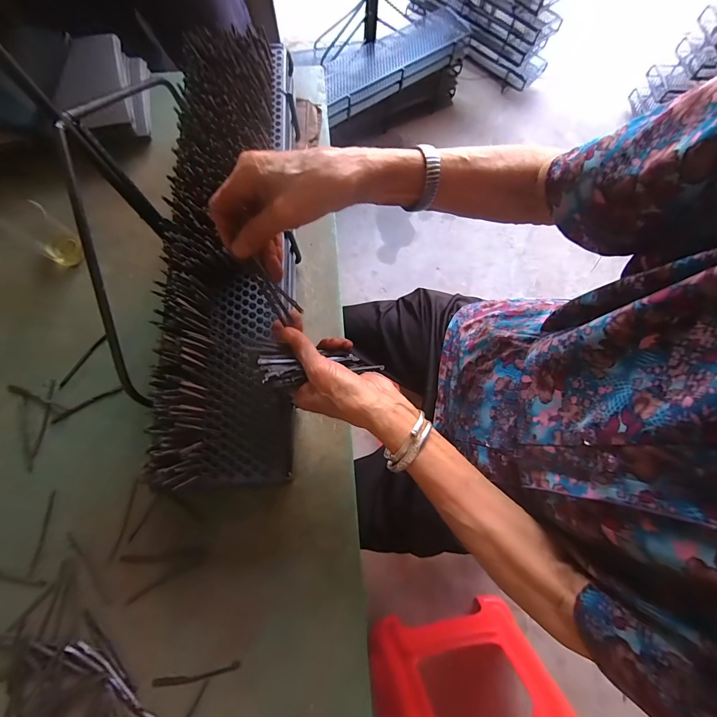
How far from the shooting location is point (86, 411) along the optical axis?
0.438 m

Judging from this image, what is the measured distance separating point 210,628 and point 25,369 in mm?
417

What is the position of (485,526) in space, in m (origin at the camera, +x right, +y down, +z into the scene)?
(0.109, 0.145, 0.286)

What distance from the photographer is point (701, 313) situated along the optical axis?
188 millimetres

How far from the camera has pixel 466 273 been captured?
1.215 meters

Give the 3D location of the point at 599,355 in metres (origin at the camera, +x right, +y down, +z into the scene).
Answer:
(0.182, -0.002, 0.251)

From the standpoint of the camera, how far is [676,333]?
0.201m

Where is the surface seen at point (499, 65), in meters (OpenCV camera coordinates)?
(0.587, -1.215, 1.378)

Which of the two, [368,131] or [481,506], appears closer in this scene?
[481,506]

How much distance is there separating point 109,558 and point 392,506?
1.169ft

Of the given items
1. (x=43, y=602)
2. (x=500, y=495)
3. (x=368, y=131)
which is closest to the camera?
(x=500, y=495)

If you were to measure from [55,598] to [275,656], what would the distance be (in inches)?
10.45

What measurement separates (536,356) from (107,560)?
53.8cm

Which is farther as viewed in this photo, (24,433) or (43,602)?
(24,433)

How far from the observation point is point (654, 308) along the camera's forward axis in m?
0.212

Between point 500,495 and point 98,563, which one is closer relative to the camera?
point 500,495

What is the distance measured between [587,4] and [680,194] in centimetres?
164.3

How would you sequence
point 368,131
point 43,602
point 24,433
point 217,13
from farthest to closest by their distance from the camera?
point 368,131 > point 217,13 > point 24,433 > point 43,602

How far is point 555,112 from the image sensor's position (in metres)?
1.494

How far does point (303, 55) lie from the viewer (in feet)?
4.479

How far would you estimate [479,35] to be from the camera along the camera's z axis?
4.370ft

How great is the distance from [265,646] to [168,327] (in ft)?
1.272

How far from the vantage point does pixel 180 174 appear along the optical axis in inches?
16.10
